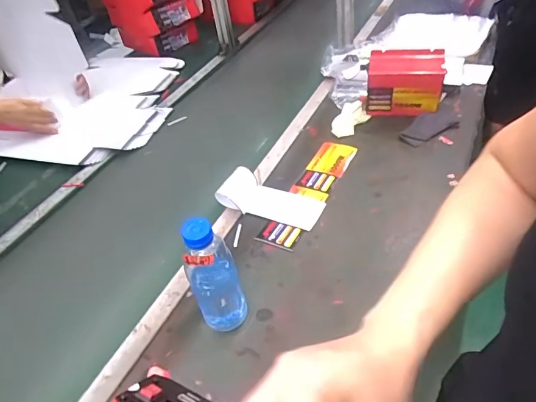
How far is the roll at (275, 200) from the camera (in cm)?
85.3
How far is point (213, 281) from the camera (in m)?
0.588
